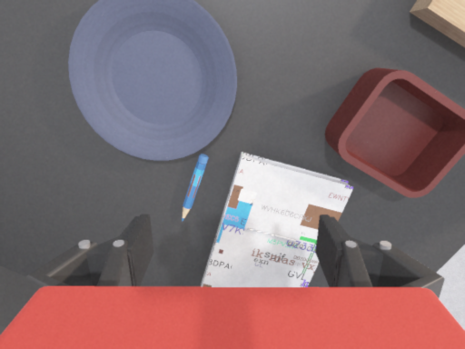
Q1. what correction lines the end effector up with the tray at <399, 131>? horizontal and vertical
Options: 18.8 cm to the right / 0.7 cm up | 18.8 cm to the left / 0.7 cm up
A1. 18.8 cm to the right / 0.7 cm up

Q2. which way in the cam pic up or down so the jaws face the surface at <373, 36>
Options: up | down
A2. up

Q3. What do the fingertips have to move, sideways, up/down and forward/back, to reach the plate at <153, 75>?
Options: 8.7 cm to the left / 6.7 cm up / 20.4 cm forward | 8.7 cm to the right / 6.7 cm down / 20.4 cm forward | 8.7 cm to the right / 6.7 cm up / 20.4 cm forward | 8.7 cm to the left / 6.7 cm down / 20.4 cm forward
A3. 8.7 cm to the left / 6.7 cm up / 20.4 cm forward

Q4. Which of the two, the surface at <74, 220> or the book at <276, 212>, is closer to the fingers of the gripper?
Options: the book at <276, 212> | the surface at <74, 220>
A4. the book at <276, 212>

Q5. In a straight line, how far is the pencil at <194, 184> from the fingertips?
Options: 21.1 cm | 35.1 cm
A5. 21.1 cm

